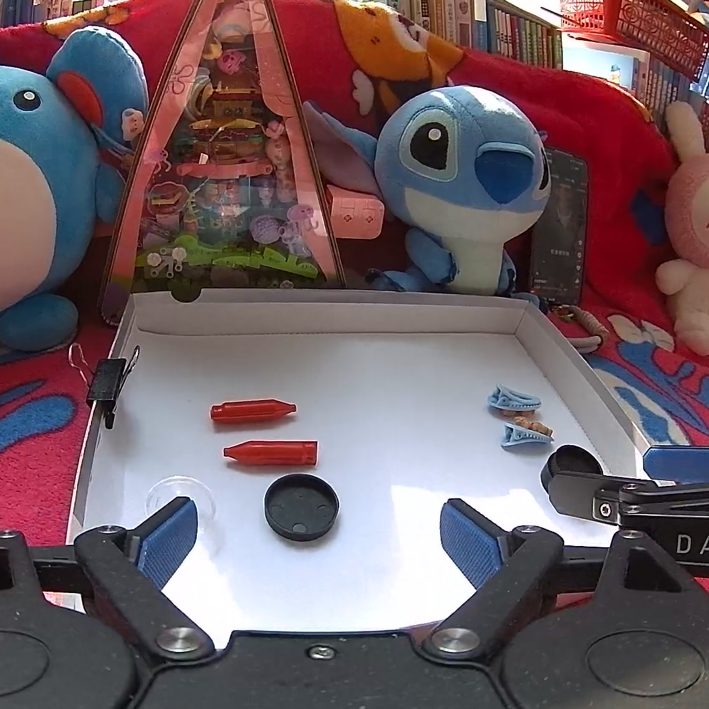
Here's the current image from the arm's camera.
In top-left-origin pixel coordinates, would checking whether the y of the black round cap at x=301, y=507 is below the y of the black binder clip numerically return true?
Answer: No.
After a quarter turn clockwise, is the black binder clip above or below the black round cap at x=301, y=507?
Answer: Above.
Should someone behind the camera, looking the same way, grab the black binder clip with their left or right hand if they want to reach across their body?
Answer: Right.
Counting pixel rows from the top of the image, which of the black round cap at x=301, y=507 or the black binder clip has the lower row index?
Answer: The black binder clip.
